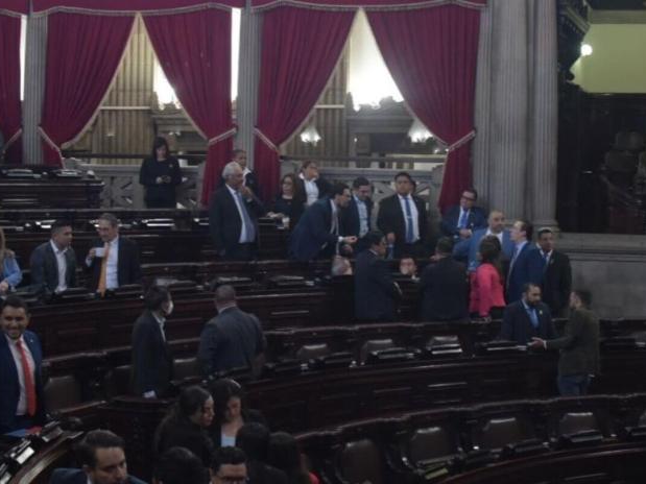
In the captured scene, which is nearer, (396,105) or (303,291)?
(303,291)

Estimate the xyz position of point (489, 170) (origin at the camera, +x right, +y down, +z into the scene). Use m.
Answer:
(1.77, -0.76, 15.46)

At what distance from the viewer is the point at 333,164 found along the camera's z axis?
18.1m

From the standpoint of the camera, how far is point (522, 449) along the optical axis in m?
8.66

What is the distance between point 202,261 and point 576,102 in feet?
18.5

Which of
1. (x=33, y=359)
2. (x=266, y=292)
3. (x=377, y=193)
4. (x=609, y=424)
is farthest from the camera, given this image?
(x=377, y=193)

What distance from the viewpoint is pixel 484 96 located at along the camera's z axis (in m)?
15.5

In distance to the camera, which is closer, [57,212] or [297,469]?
[297,469]

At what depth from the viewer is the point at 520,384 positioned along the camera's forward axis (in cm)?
1105

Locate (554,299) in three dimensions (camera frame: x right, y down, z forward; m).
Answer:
(2.01, 0.50, 12.64)

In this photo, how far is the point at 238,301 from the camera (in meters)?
11.8

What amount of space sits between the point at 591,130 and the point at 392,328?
7.45m

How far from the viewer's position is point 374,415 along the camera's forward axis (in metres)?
10.2

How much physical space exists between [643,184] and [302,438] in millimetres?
9172

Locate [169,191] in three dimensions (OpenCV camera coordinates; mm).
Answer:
(-1644, -542, 15627)

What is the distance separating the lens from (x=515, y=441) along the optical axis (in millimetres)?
9300

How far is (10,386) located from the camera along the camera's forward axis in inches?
305

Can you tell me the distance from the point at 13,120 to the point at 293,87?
361cm

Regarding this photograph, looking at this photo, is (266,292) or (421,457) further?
(266,292)

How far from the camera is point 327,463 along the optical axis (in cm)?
803

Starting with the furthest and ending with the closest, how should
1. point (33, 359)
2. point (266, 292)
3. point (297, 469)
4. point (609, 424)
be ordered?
point (266, 292) → point (609, 424) → point (33, 359) → point (297, 469)

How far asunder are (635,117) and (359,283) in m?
7.16

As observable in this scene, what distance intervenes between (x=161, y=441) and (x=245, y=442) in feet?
2.17
